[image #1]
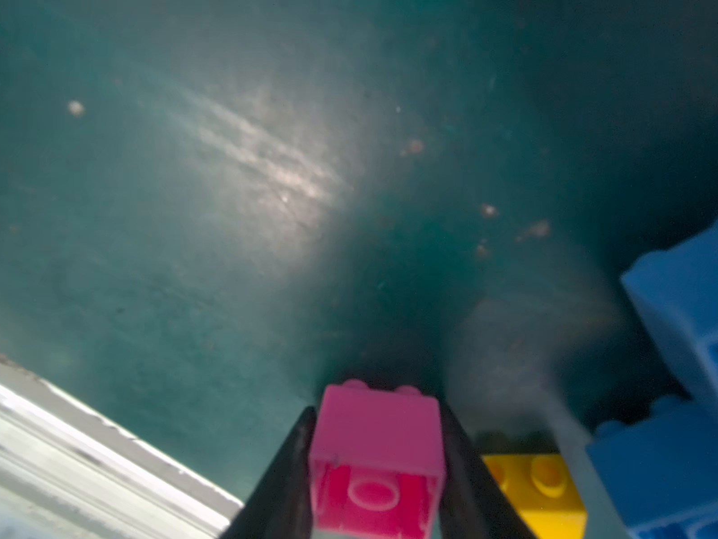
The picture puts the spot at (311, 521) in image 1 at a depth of 84 millimetres.
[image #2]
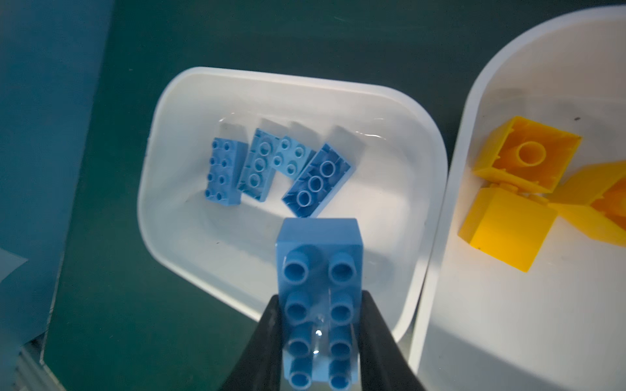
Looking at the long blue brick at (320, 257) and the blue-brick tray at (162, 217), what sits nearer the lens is the long blue brick.
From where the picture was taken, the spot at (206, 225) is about 240 millimetres away.
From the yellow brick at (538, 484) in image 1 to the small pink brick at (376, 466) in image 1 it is 53 millimetres.
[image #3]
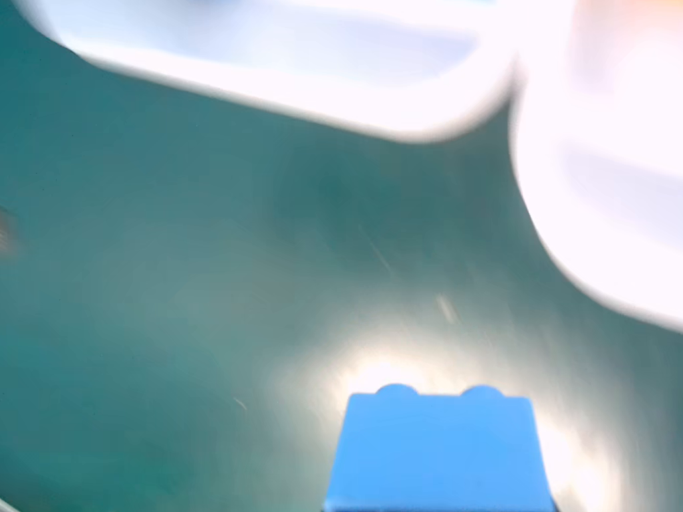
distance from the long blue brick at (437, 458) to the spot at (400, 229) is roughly 184 millimetres
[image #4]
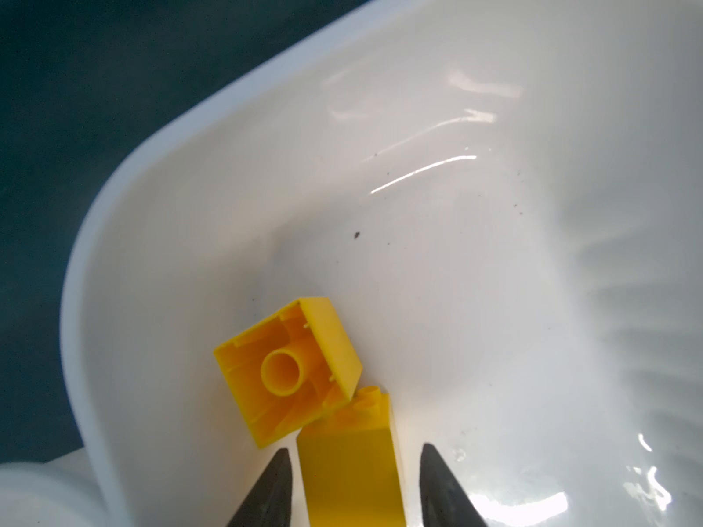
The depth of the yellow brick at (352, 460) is 83 millimetres.
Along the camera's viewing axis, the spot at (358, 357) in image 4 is 120 millimetres out.
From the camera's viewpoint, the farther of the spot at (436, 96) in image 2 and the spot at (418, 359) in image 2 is the spot at (436, 96) in image 2.
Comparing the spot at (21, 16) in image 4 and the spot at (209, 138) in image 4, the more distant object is the spot at (21, 16) in image 4.
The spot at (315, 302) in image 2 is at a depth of 79 millimetres.
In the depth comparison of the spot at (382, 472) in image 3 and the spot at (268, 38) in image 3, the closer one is the spot at (382, 472) in image 3.
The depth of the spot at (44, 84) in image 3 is 346 millimetres.
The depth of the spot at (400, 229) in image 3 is 242 millimetres.
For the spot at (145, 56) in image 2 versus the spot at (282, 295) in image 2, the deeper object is the spot at (145, 56) in image 2.
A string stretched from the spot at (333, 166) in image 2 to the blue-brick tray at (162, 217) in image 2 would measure 172 millimetres.
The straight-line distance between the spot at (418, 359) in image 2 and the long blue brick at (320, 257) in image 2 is 92 millimetres.
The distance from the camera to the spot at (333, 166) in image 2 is 183 millimetres.
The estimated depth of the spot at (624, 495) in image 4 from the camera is 104 millimetres.
